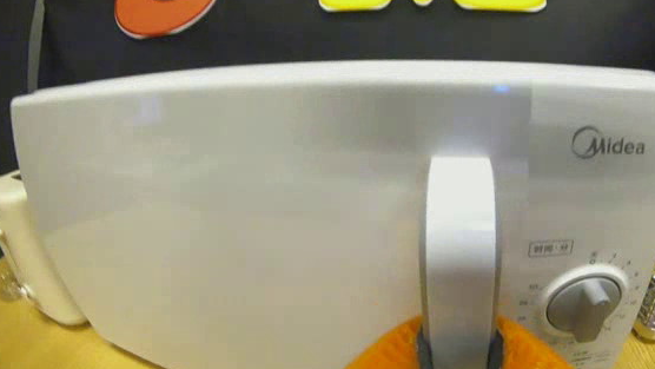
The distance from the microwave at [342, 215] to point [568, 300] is 11cm.
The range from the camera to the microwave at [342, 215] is 15cm.
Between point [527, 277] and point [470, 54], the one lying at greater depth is point [470, 54].
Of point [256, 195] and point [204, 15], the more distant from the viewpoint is point [204, 15].
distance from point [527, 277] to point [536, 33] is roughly 52cm
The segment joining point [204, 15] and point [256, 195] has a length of 59cm.
